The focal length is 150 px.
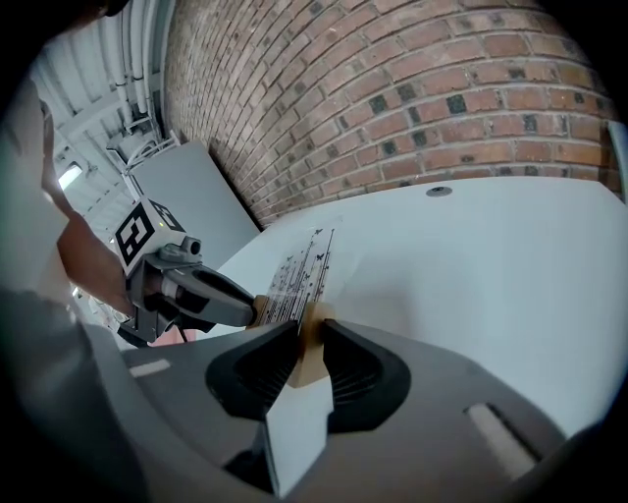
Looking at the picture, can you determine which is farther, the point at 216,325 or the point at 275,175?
the point at 275,175

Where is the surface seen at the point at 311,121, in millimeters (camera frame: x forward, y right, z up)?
(395, -6, 419)

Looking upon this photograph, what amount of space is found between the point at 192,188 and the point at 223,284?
0.951 m

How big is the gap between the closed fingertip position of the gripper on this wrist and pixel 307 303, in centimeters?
1.4

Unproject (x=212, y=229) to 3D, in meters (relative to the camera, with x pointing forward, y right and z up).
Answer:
(0.840, -0.648, 0.131)

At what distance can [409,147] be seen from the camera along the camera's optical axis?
0.978 ft

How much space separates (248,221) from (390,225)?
3.232 ft

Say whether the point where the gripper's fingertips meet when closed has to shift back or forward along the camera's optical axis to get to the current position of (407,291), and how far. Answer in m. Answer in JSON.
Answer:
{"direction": "forward", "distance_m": 0.038}

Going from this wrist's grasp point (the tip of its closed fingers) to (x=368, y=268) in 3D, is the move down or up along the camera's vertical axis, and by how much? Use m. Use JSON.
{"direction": "up", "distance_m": 0.026}

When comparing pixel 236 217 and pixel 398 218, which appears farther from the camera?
pixel 236 217

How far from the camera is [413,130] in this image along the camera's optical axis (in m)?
0.263

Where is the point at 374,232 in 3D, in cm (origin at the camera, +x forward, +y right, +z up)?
(26.4, 11.4, 3.3)

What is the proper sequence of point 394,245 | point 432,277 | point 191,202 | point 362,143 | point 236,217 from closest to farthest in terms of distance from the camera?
point 432,277, point 394,245, point 362,143, point 191,202, point 236,217

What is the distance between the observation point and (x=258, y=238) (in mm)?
685

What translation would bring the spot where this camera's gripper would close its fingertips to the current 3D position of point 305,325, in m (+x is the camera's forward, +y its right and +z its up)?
(0.002, 0.001, -0.007)

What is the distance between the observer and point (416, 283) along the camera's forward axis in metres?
0.145

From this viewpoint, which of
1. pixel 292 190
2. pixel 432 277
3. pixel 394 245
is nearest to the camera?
pixel 432 277

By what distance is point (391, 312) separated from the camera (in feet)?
0.447

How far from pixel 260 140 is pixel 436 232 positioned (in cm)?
74.7

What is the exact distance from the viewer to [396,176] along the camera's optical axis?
1.216 feet

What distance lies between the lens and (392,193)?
14.43 inches

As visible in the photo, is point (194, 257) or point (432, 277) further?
point (194, 257)

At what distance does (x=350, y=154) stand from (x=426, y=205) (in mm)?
287

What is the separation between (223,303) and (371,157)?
48.4 centimetres

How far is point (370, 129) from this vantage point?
0.323 m

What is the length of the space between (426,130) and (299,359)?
19.23 inches

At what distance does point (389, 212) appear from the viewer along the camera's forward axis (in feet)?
0.962
